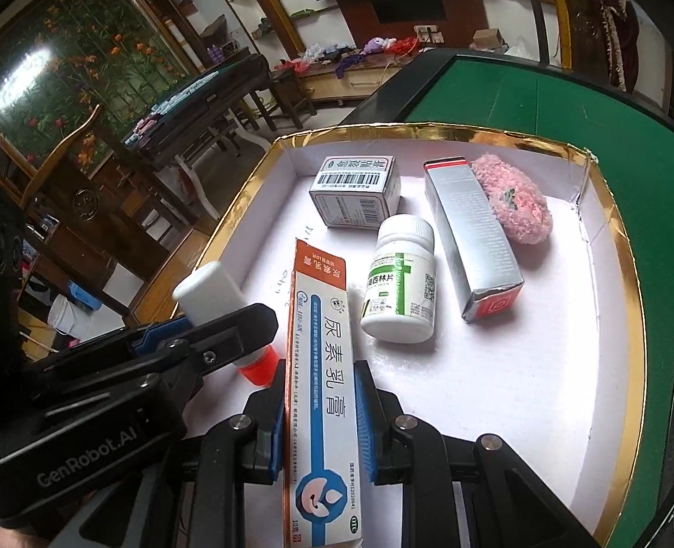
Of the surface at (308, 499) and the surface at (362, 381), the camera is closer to the surface at (308, 499).
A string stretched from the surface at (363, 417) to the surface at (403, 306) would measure 0.048 m.
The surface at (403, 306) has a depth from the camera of 0.115 m.
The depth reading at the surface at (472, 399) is 0.113 m.
